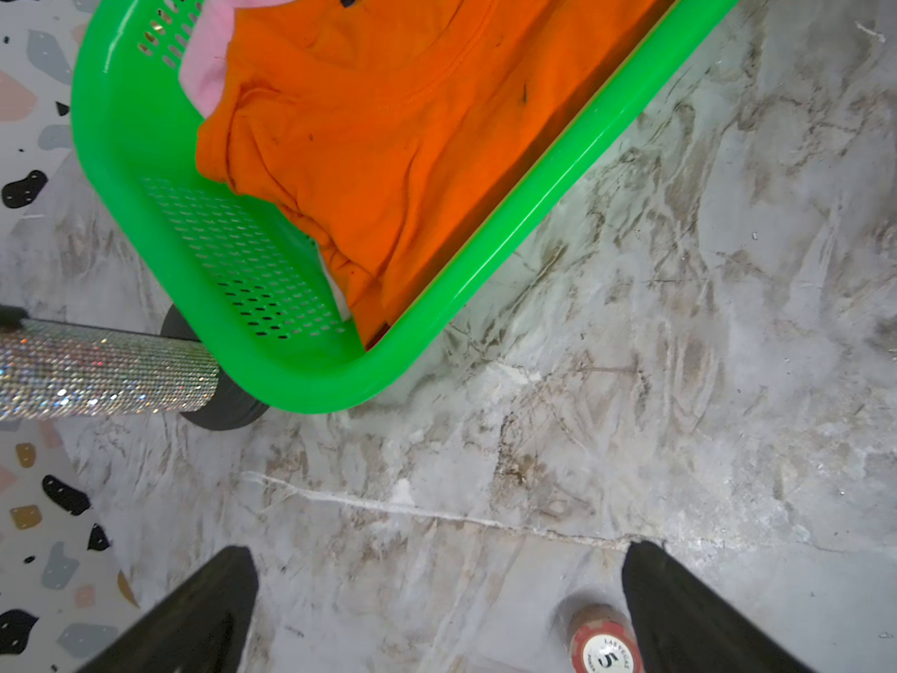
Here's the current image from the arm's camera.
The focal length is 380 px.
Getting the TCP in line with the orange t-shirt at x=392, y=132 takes 29 mm left and 92 mm up.
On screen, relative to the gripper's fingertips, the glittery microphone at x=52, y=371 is higher.
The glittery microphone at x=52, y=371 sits 167 mm from the gripper's fingertips.
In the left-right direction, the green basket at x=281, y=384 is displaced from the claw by 75 mm left.
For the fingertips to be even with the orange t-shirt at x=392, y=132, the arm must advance 190 mm.
